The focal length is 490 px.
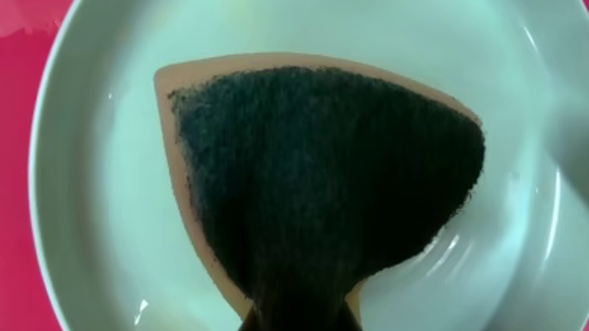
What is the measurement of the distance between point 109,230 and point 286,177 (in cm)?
7.2

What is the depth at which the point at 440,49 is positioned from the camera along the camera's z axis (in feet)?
0.55

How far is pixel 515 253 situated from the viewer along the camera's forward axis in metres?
0.18

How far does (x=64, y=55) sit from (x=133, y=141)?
0.03 m

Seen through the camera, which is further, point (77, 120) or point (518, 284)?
point (518, 284)

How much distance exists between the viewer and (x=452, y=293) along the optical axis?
0.17 metres

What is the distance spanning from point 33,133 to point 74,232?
27 millimetres

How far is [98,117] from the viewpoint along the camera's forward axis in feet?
0.43

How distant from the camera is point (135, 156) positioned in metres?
0.14

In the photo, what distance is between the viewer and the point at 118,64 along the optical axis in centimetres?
13.2

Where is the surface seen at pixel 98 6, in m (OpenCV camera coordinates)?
(-0.049, -0.040, 0.123)

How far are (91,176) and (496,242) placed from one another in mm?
138

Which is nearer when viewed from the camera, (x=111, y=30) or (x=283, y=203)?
(x=283, y=203)

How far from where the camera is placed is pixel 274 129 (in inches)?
3.24

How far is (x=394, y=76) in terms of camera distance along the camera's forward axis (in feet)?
0.53

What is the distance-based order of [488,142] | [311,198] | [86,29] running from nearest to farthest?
[311,198]
[86,29]
[488,142]

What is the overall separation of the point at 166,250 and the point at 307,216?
2.77 inches

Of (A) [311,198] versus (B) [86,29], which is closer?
(A) [311,198]

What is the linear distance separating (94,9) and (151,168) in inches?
1.72

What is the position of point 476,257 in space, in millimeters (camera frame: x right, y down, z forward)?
(66, 33, 176)

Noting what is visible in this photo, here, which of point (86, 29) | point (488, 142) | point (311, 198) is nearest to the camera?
point (311, 198)

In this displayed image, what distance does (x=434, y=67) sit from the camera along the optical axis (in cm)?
16.6

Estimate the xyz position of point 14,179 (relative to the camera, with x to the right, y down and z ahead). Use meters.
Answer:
(-0.072, 0.003, 0.127)
